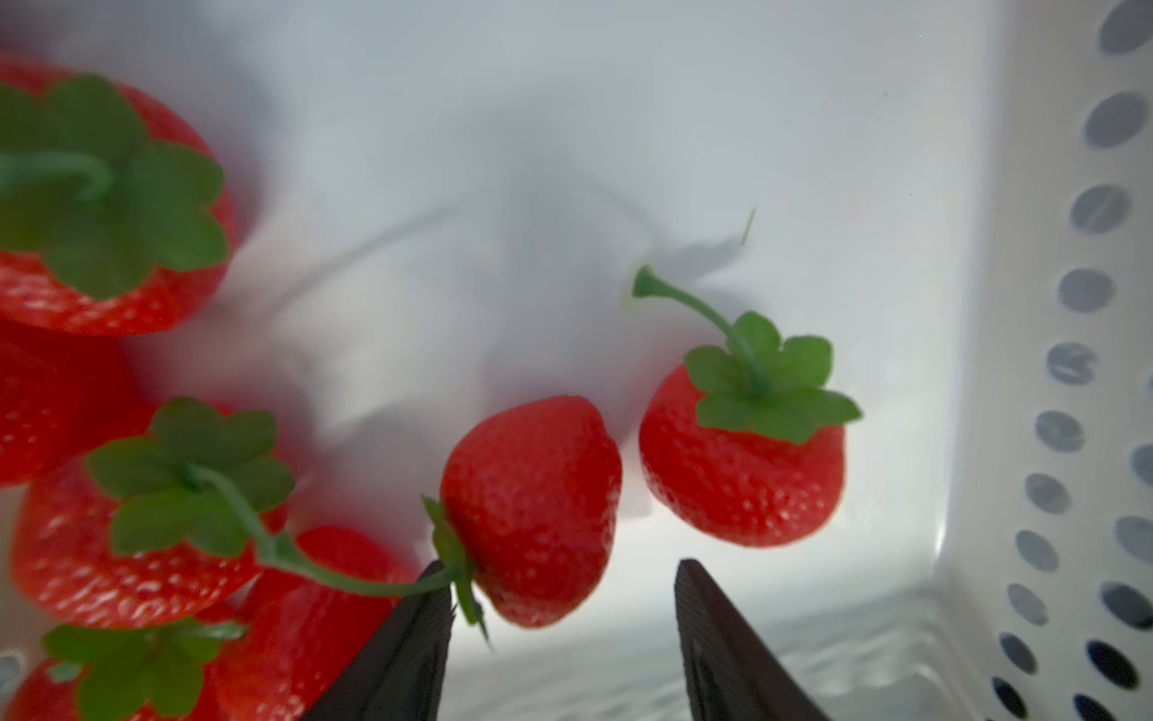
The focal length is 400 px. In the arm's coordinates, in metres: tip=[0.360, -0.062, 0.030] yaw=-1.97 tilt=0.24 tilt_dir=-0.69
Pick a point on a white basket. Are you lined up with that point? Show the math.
White basket: at (526, 143)
Spot straight below the gripper: (567, 583)
Offset right in the picture ≈ -0.007 m
Offset up in the picture ≈ 0.092 m
Picture right, in the arm's axes = (cos(yaw), sin(yaw)) = (cos(-1.97), sin(-1.97)) = (-0.389, -0.921)
Picture up, in the arm's axes = (-sin(yaw), cos(yaw)) = (0.921, -0.389)
Move = offset right × picture right + offset up × picture up = -0.007 × (-0.389, -0.921) + 0.092 × (0.921, -0.389) = (0.087, -0.029) m
Goal = tip + move = (0.360, -0.062) + (0.087, -0.029) = (0.447, -0.091) m
Length of the move = √(0.087² + (-0.029)²) = 0.092 m
Lined up (within 0.02 m)? 0.092 ≥ 0.02, so no
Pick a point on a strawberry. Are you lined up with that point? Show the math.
Strawberry: at (118, 226)
Spot straight below the gripper: (567, 583)
Offset right in the picture ≈ -0.068 m
Offset up in the picture ≈ 0.074 m
Picture right, in the arm's axes = (cos(yaw), sin(yaw)) = (cos(-1.97), sin(-1.97)) = (-0.389, -0.921)
Picture up, in the arm's axes = (-sin(yaw), cos(yaw)) = (0.921, -0.389)
Move = offset right × picture right + offset up × picture up = -0.068 × (-0.389, -0.921) + 0.074 × (0.921, -0.389) = (0.095, 0.034) m
Goal = tip + move = (0.360, -0.062) + (0.095, 0.034) = (0.455, -0.028) m
Length of the move = √(0.095² + 0.034²) = 0.101 m
Lined up (within 0.02 m)? 0.101 ≥ 0.02, so no
